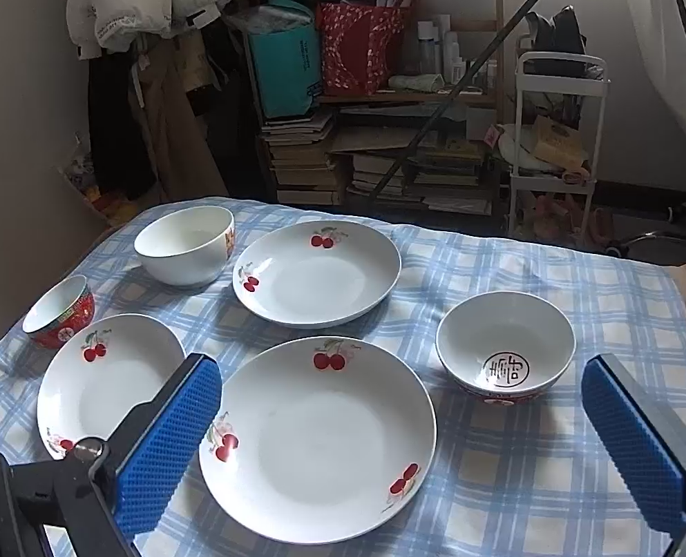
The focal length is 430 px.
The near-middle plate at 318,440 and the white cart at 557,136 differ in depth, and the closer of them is the near-middle plate.
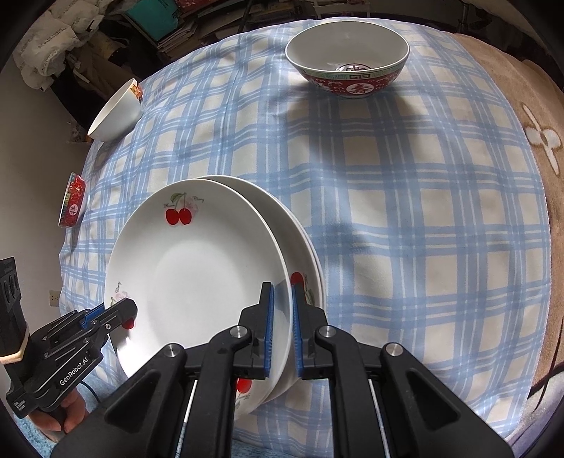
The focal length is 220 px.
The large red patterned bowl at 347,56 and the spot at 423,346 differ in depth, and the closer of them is the spot at 423,346.
